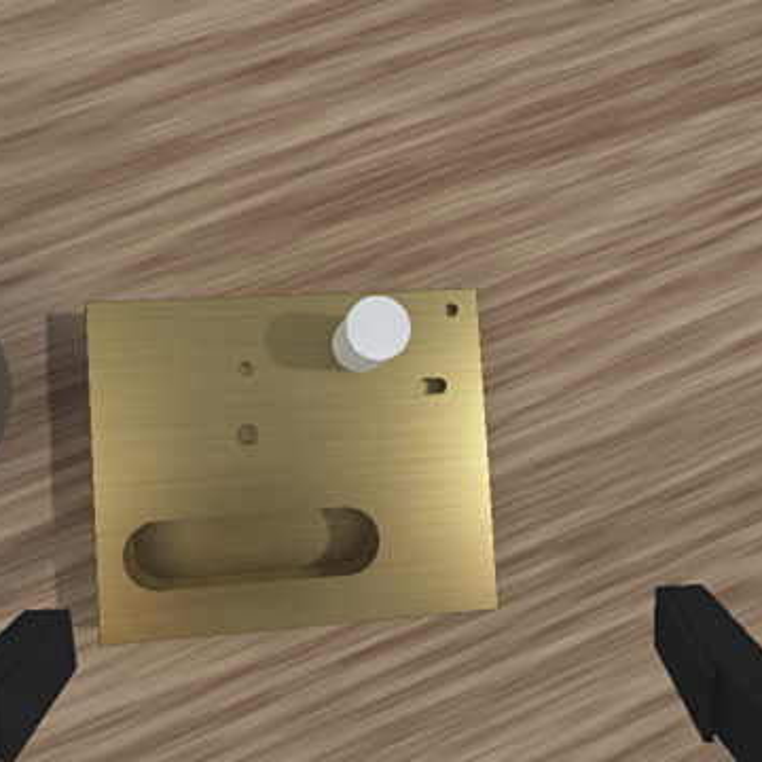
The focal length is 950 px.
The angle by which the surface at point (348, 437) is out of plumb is 90 degrees.
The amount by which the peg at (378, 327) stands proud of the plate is 44 millimetres.
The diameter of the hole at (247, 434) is 7 millimetres.
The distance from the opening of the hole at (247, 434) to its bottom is 7 millimetres.
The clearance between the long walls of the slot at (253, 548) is 22 millimetres.
